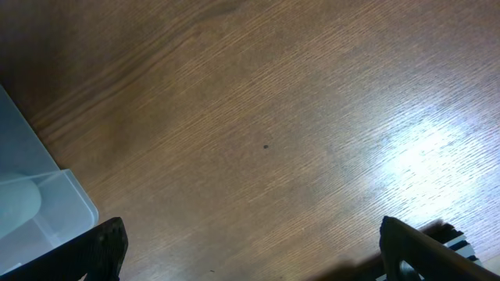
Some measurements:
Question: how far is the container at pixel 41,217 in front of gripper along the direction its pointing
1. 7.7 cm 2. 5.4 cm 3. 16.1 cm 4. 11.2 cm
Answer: 3

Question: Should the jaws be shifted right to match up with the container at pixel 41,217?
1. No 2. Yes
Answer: 1

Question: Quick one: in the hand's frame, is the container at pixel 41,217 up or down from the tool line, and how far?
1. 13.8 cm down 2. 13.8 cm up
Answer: 1

